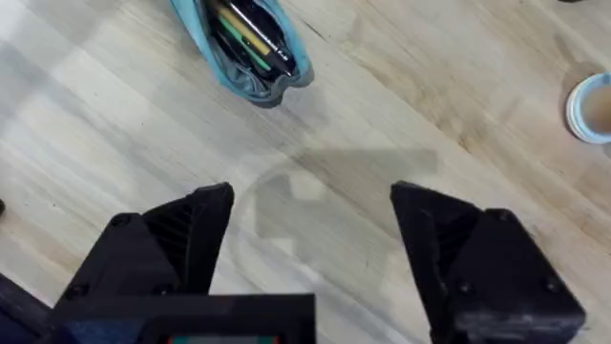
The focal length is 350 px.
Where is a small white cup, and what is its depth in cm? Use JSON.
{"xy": [588, 130], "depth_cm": 40.2}
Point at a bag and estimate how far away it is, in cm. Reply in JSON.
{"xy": [260, 90], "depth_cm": 35.9}
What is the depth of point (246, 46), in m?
0.369
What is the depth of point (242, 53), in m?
0.371
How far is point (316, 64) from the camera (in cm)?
40.8
